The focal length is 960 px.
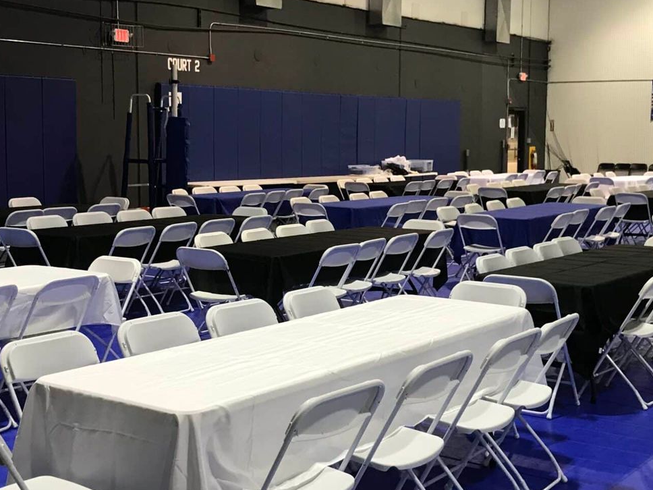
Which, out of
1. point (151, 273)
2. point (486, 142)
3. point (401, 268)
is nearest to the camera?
point (401, 268)

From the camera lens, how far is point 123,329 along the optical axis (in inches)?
165

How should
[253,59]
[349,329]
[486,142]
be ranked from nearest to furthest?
[349,329] < [253,59] < [486,142]

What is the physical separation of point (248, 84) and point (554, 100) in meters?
12.1

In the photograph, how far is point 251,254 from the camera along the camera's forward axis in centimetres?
721

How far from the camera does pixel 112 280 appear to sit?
6566 millimetres

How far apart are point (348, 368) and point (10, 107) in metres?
10.1

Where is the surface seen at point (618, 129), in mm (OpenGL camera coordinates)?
(7563, 3001, -24775)

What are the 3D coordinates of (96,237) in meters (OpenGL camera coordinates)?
(-1.97, 0.06, -8.27)

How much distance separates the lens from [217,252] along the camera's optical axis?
7.16 metres

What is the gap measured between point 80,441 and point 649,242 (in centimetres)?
594

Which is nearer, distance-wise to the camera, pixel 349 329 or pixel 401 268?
pixel 349 329

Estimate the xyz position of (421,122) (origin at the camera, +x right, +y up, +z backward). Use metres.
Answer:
(2.02, 2.59, -20.29)

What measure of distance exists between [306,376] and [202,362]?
448 mm

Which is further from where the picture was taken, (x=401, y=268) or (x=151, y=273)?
(x=151, y=273)

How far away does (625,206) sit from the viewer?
469 inches

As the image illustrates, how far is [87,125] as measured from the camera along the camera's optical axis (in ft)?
45.3

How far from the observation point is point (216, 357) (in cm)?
388

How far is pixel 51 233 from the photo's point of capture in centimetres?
828

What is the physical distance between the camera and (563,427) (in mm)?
5535

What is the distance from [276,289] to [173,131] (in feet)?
23.3

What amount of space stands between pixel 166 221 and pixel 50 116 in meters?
4.85

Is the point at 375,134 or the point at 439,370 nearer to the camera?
the point at 439,370
